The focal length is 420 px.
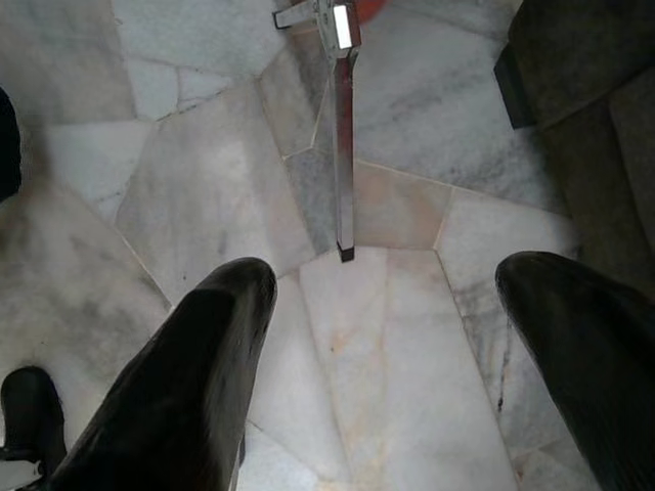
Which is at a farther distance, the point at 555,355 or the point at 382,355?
the point at 382,355

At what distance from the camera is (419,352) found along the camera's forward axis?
63.8cm

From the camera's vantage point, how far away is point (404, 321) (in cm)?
63.9

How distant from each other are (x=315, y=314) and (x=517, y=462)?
39.6cm

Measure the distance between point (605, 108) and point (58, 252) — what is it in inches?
29.36

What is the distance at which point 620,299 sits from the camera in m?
0.068

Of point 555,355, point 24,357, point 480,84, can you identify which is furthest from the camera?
point 480,84

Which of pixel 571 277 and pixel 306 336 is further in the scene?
pixel 306 336

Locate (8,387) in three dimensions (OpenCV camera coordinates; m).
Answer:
(-0.440, 0.200, 0.560)

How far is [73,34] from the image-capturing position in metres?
0.640

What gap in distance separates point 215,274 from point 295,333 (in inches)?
21.62

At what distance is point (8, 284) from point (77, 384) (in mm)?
171

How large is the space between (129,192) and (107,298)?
6.24 inches

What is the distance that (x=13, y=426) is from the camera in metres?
0.551

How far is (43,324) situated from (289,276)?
0.354 metres

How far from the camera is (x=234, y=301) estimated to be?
0.074m

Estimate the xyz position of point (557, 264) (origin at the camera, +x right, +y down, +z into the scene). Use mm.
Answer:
(48, 5, 87)

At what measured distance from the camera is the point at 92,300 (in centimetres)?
59.2

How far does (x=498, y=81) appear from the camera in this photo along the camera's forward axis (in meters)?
0.696

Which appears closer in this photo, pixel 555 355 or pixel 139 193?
pixel 555 355

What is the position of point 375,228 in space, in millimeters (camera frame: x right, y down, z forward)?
(69, -19, 646)

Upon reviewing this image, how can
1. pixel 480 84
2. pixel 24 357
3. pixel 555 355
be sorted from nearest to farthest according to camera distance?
1. pixel 555 355
2. pixel 24 357
3. pixel 480 84

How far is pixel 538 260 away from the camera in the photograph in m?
0.092
